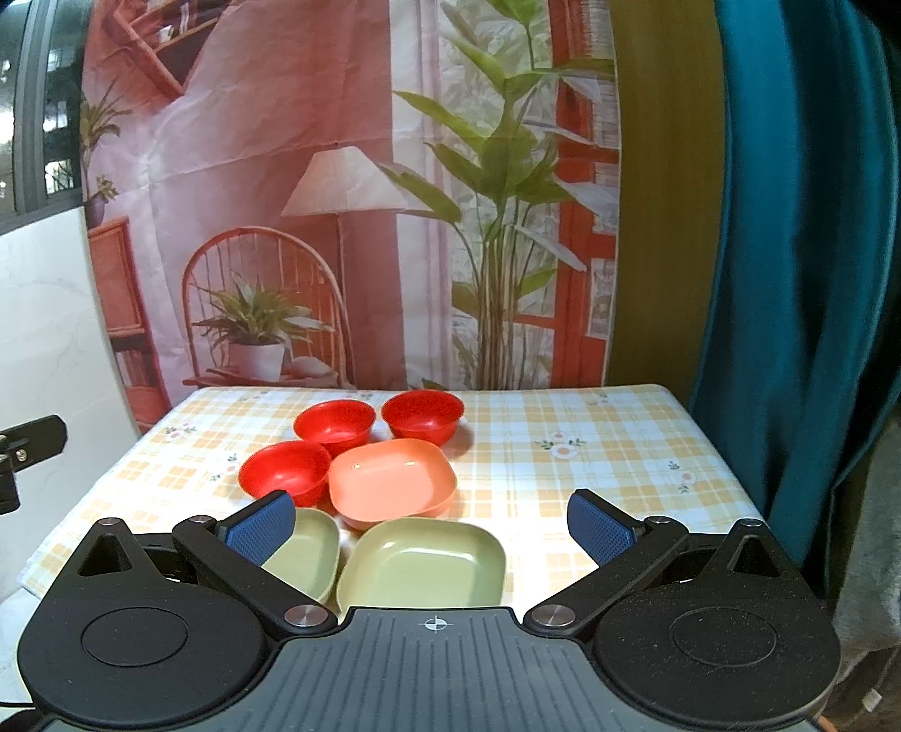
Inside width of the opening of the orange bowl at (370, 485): 5.8 inches
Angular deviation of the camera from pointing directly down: 66°
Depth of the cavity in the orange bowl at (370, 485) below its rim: 1.1 inches
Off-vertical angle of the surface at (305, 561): 83°
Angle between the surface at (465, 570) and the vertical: 83°
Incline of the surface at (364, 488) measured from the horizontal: 9°
